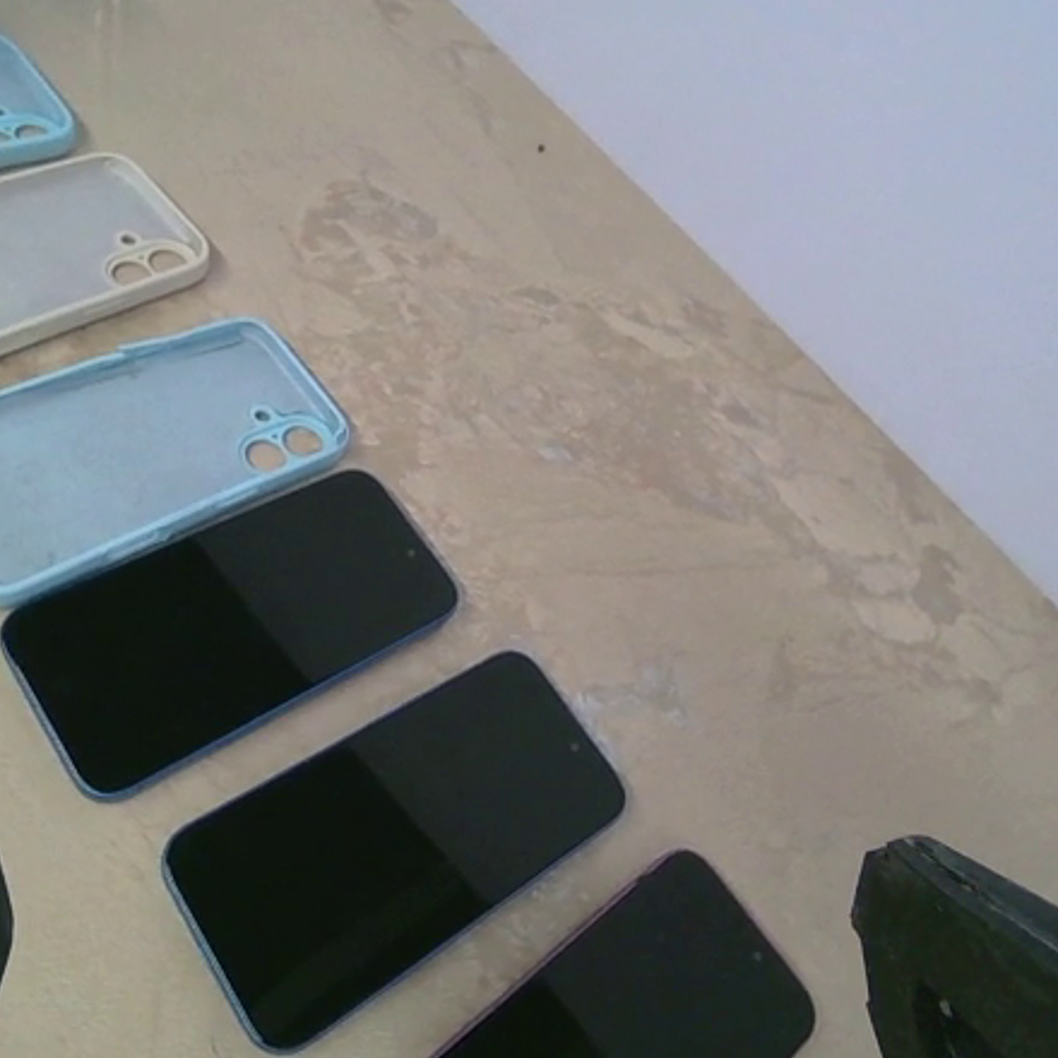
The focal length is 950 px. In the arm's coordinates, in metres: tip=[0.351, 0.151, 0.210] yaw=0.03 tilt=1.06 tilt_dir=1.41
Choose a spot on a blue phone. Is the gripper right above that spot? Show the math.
Blue phone: pixel (169, 652)
Spot straight below the gripper: (197, 1056)
Error right in the picture: about -0.026 m
Error up in the picture: about 0.115 m
Picture right, in the arm's axes = (cos(yaw), sin(yaw)) = (cos(0.03), sin(0.03)) = (1.000, 0.030)
Picture up, in the arm's axes = (-sin(yaw), cos(yaw)) = (-0.030, 1.000)
Move = error right * picture right + error up * picture up = -0.026 * (1.000, 0.030) + 0.115 * (-0.030, 1.000) = (-0.029, 0.114) m
Target = tip + move = (0.351, 0.151) + (-0.029, 0.114) = (0.322, 0.265) m
Length of the move = sqrt((-0.029)^2 + 0.114^2) = 0.118 m
Lined up (within 0.02 m)? 0.118 >= 0.02, so no
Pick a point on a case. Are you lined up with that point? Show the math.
Case: pixel (42, 482)
Spot straight below the gripper: (197, 1056)
Error right in the picture: about -0.078 m
Error up in the picture: about 0.173 m
Picture right, in the arm's axes = (cos(yaw), sin(yaw)) = (cos(0.03), sin(0.03)) = (1.000, 0.030)
Picture up, in the arm's axes = (-sin(yaw), cos(yaw)) = (-0.030, 1.000)
Move = error right * picture right + error up * picture up = -0.078 * (1.000, 0.030) + 0.173 * (-0.030, 1.000) = (-0.083, 0.171) m
Target = tip + move = (0.351, 0.151) + (-0.083, 0.171) = (0.268, 0.322) m
Length of the move = sqrt((-0.083)^2 + 0.171^2) = 0.190 m
Lined up (within 0.02 m)? 0.190 >= 0.02, so no
